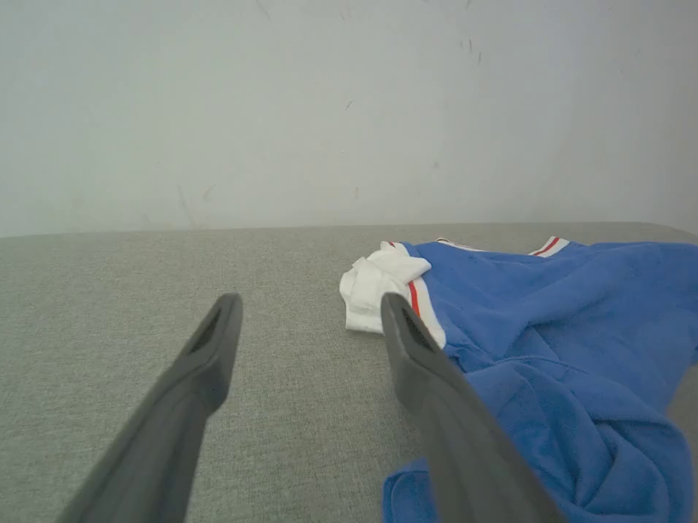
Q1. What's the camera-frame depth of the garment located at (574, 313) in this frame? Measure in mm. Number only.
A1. 285

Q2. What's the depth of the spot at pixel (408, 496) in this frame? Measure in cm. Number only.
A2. 15.9

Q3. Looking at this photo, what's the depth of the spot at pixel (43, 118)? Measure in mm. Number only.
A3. 415

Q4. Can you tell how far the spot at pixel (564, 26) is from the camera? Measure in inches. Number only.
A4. 20.2

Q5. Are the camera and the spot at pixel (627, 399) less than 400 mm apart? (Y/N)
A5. Y

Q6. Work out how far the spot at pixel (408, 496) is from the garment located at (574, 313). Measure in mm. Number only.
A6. 207

